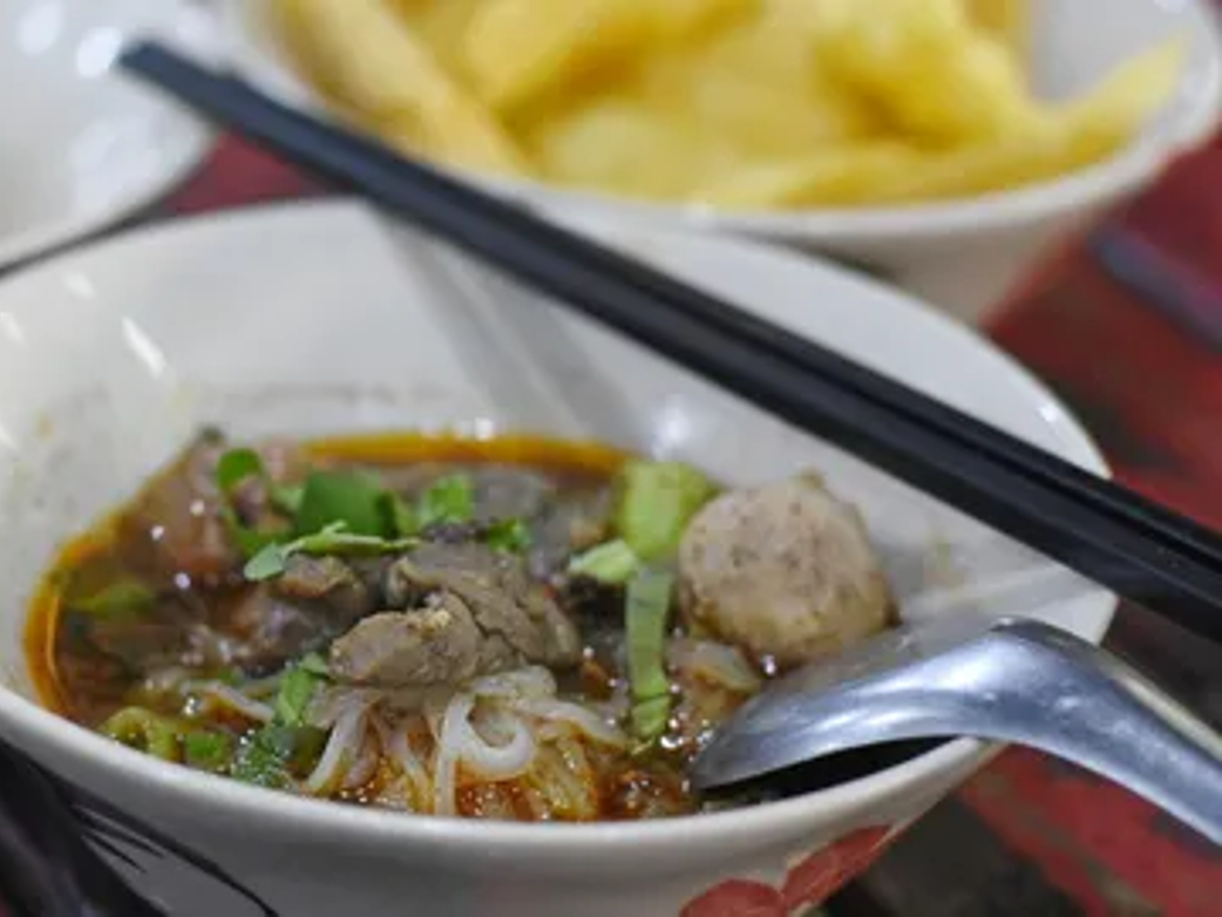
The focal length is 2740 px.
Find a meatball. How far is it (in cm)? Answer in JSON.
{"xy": [782, 572], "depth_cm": 34.1}
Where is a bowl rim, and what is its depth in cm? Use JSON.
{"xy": [375, 820], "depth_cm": 28.3}
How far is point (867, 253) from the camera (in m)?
0.423
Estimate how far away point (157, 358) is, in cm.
39.3
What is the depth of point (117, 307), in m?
0.388
